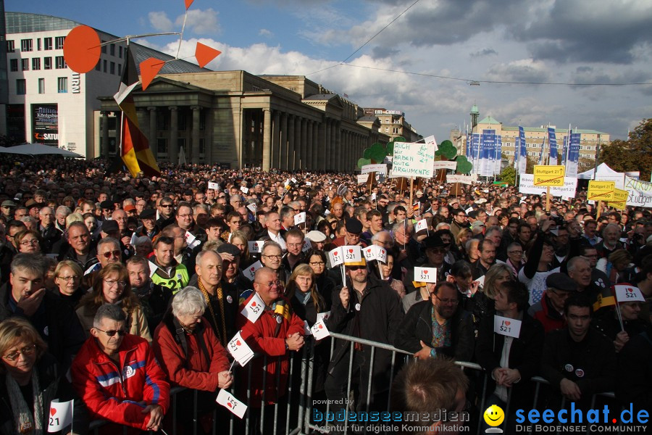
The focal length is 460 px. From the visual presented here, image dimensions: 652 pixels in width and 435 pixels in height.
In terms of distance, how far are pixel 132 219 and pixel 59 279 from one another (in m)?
4.65

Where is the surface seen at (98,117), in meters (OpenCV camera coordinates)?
(-34.68, -15.27, 69.69)

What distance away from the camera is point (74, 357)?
3.52 metres

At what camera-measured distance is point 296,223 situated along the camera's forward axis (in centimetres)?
869

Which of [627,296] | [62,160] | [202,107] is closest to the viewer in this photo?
[627,296]

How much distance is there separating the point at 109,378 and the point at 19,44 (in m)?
88.7

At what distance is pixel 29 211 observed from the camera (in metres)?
8.73

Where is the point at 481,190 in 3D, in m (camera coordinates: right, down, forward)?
(9.68, -1.69, 28.52)

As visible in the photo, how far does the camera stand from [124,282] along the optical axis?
14.1 feet

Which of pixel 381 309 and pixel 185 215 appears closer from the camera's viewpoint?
pixel 381 309

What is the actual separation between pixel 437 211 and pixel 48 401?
1098 cm

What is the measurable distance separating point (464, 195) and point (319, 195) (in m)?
9.42

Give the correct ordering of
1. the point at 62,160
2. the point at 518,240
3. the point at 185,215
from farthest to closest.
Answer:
the point at 62,160 → the point at 518,240 → the point at 185,215

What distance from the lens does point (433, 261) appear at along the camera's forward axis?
20.6 ft

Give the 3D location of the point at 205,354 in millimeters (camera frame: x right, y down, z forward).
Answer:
(-1036, 1173, 3932)

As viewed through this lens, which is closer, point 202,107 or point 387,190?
point 387,190

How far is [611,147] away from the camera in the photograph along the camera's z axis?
42.7m

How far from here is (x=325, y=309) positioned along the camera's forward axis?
526 centimetres

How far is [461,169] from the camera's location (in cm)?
3250

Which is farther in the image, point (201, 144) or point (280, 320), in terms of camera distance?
point (201, 144)

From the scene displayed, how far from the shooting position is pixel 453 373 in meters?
2.45

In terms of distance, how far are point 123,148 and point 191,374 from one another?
1190 centimetres

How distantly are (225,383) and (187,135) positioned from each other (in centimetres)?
6528
